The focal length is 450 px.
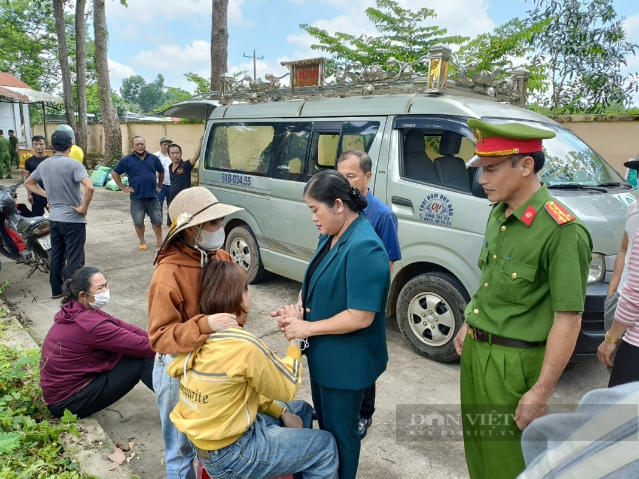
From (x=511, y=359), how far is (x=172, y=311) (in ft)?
4.57

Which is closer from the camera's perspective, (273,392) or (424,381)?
(273,392)

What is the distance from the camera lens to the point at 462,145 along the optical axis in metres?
3.87

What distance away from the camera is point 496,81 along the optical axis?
455 centimetres

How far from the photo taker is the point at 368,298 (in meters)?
1.85

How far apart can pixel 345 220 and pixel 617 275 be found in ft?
6.13

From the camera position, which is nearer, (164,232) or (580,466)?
(580,466)

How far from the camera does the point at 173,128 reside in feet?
48.3

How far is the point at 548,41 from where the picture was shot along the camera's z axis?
26.9 feet

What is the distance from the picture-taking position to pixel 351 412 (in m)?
2.02

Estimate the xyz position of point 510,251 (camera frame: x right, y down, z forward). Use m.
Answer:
(0.77, 0.05, 1.81)

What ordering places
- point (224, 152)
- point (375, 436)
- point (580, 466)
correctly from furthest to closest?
point (224, 152)
point (375, 436)
point (580, 466)

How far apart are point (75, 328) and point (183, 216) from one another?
4.29ft

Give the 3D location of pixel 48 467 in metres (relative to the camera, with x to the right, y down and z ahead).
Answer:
(-1.42, 1.20, 2.37)

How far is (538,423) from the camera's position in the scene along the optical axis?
731 millimetres

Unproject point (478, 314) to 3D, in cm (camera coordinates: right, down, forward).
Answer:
(68, 32, 193)

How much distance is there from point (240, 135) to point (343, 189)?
3.99 metres

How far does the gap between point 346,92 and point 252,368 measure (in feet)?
11.4

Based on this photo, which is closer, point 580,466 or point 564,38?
point 580,466

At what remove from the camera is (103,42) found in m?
14.8

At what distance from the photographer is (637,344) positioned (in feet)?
6.24

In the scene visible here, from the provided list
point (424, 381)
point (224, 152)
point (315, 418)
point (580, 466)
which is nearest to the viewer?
point (580, 466)

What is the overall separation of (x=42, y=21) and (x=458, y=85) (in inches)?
1209
